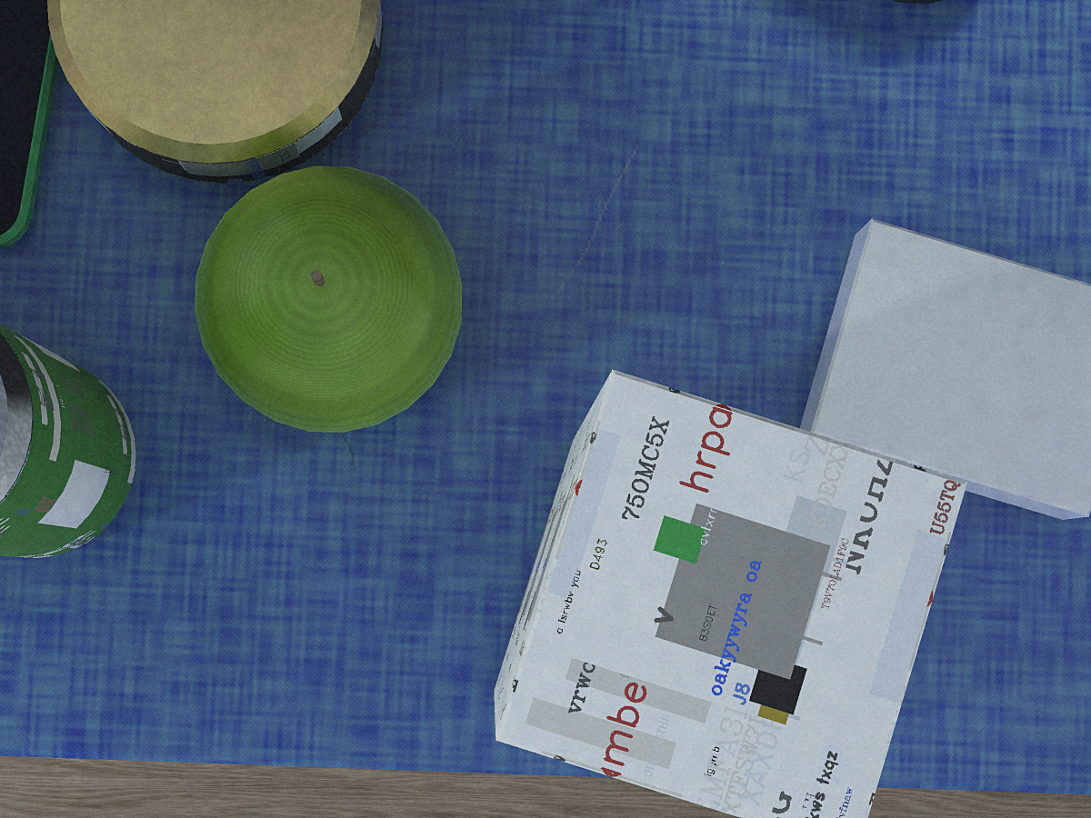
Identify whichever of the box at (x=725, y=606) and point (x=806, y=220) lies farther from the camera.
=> point (x=806, y=220)
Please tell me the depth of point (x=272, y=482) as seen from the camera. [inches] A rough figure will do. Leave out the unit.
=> 22
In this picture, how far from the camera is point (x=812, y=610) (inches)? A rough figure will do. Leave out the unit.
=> 15
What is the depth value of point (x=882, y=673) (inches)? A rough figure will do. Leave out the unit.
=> 15
